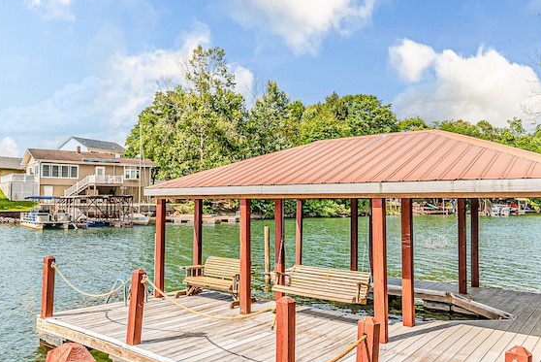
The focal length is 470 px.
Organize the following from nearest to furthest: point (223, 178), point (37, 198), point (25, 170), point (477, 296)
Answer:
1. point (223, 178)
2. point (477, 296)
3. point (37, 198)
4. point (25, 170)

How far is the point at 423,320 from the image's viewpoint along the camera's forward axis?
36.9 feet

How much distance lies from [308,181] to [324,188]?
0.49m

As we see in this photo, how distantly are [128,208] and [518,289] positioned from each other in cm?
4245

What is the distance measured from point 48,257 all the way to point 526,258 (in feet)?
81.1

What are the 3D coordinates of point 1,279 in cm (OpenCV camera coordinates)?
(-1141, 415, 1868)

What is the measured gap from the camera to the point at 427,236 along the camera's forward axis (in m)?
40.6

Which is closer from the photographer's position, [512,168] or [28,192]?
[512,168]

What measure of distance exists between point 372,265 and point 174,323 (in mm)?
4486

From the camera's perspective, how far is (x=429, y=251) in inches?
1191

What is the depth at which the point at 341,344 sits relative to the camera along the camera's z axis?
9.01 m

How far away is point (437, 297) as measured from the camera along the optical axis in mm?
13149

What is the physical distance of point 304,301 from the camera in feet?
50.8

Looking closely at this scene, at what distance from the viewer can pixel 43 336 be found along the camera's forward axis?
400 inches

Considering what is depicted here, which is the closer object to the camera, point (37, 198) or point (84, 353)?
point (84, 353)

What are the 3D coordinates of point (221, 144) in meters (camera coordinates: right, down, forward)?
(-5.92, -4.19, 53.50)

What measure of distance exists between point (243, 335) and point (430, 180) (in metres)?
4.69

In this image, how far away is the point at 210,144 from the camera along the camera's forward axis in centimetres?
5275

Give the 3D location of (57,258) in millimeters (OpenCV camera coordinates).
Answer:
(-11820, 4299, 24676)

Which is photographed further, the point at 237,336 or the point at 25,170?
the point at 25,170

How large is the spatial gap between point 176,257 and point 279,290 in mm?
14415

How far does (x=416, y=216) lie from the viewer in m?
71.1

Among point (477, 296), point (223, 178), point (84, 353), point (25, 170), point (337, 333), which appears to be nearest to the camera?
point (84, 353)
